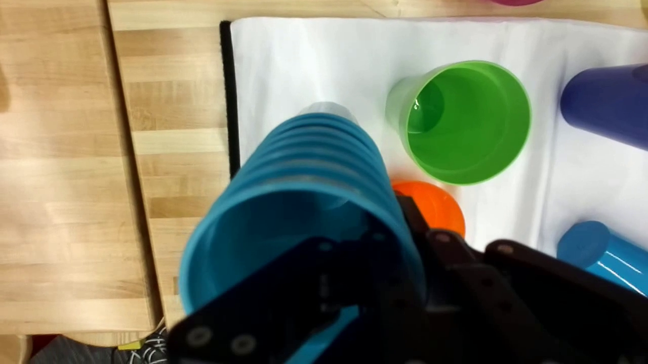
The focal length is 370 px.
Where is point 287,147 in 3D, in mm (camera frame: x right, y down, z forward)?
(-15, -14, 149)

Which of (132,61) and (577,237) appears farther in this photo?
(577,237)

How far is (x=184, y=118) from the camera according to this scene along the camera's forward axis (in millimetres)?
413

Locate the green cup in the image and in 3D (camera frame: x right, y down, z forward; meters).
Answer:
[468,127], at (0.133, -0.051, 0.344)

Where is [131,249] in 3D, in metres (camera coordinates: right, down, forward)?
(-0.236, 0.082, 0.454)

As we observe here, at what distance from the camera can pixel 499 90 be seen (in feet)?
0.92

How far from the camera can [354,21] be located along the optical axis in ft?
1.25

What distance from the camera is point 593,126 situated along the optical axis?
1.205 feet

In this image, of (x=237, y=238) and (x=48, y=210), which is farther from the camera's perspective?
(x=48, y=210)

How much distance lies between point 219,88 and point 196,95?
27 millimetres

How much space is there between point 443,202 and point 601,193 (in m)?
0.20

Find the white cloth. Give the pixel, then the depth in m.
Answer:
(314, 56), 0.392 m

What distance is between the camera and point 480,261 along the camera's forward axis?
11.8 cm

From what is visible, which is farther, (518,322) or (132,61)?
(132,61)

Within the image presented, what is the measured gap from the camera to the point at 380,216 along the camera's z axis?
11.9cm

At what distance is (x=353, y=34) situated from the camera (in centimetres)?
38.6

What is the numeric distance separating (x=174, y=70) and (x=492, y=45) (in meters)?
0.34

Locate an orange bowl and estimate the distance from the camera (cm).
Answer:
[438, 207], 41.1 cm

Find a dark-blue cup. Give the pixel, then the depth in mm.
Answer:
[605,106], 339 mm

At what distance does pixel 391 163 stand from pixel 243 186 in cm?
32.3

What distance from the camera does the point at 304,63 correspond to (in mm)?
394
